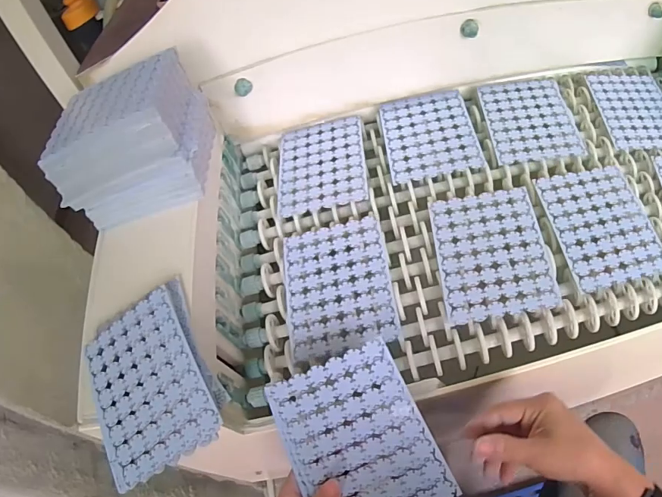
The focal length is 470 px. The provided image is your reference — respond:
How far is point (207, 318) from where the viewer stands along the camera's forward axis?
456mm

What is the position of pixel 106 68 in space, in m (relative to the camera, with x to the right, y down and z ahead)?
(-0.308, -0.237, 0.536)

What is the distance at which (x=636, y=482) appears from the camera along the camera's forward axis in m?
0.28

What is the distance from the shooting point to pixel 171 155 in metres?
0.45

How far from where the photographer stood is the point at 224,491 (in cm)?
110.3

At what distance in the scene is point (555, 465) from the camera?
29.8 centimetres

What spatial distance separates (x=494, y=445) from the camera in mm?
315

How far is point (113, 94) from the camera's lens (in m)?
0.44

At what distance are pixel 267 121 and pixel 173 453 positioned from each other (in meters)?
0.44

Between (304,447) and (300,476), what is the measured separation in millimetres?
26

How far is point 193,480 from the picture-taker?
965mm

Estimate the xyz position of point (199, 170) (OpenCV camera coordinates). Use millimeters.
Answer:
(-146, -85, 492)

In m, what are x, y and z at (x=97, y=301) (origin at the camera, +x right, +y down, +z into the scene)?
(-0.267, 0.053, 0.476)

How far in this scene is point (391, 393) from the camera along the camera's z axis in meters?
0.39

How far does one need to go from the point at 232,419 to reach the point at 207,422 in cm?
10.3
